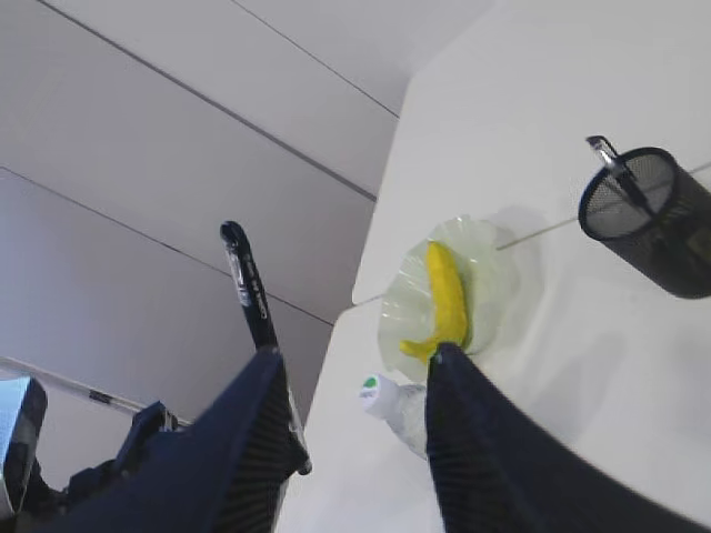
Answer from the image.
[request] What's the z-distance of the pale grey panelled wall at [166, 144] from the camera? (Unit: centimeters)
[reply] Its depth is about 153.4 centimeters.
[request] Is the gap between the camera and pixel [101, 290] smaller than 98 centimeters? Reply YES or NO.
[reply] NO
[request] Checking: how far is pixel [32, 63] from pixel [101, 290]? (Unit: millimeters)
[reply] Just about 599 millimeters.
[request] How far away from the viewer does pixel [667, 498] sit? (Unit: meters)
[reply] 0.396 meters.
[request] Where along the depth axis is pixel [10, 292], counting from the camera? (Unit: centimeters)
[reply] It's roughly 127.2 centimeters from the lens.
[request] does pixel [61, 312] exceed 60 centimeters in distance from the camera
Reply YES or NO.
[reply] YES
